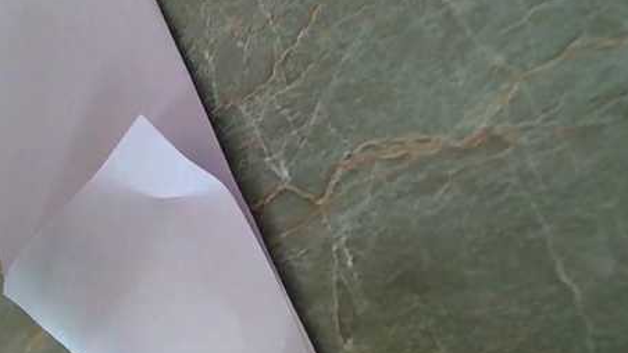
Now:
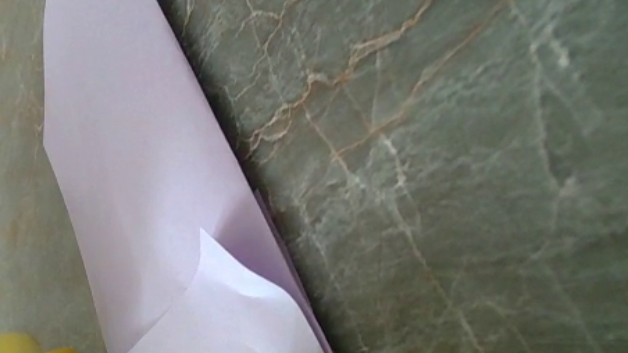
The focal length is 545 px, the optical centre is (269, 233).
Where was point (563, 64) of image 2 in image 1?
[349, 265]
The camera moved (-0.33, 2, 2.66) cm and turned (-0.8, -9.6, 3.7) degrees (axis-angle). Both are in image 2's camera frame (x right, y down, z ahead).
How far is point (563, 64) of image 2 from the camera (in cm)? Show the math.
Match in image 1: (349, 265)
Lens distortion: small
Without the rotation = (349, 265) rotated by (0.8, 9.6, -3.7) degrees = (447, 250)
Shift in y = 250 − 64 = 186 px
Pixels from centre = 250 − 233 = 17 px
Depth = (focal length × move down − pixels from centre × move ahead) / shift = (545 × 2 − 17 × 2.66) / 186 = (1090 − 45.22) / 186 = 1044.78 / 186 = 5.6 cm
